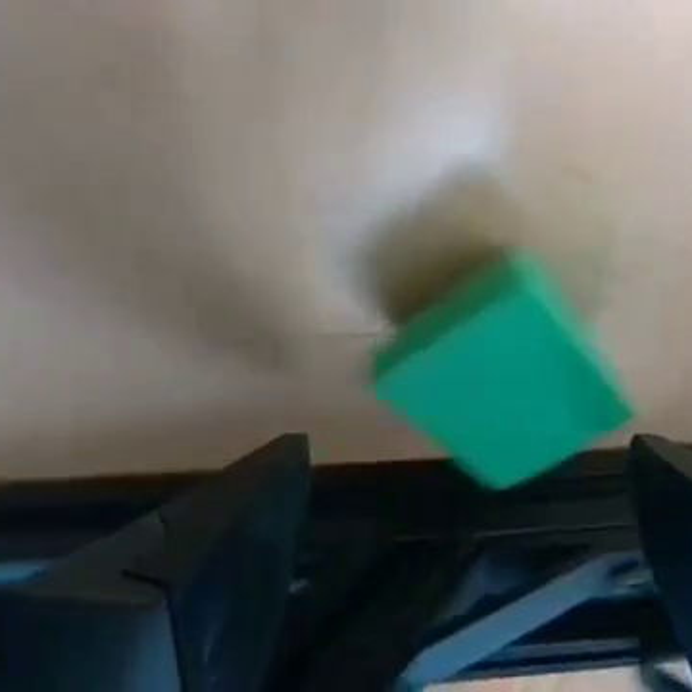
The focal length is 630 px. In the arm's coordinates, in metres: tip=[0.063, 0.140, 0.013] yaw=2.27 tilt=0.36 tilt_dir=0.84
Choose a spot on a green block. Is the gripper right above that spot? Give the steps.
Green block: pixel (502, 375)
Spot straight below the gripper: (468, 450)
Offset right in the picture ~ 0.005 m
Offset up in the picture ~ 0.017 m
Picture right, in the arm's axes = (cos(yaw), sin(yaw)) = (cos(2.27), sin(2.27)) = (-0.644, 0.765)
Picture up, in the arm's axes = (-sin(yaw), cos(yaw)) = (-0.765, -0.644)
Move = offset right * picture right + offset up * picture up = 0.005 * (-0.644, 0.765) + 0.017 * (-0.765, -0.644) = (-0.016, -0.007) m
Target = tip + move = (0.063, 0.140) + (-0.016, -0.007) = (0.047, 0.133) m
Length of the move = sqrt((-0.016)**2 + (-0.007)**2) = 0.017 m
Lined up (within 0.02 m)? 0.017 < 0.02, so yes
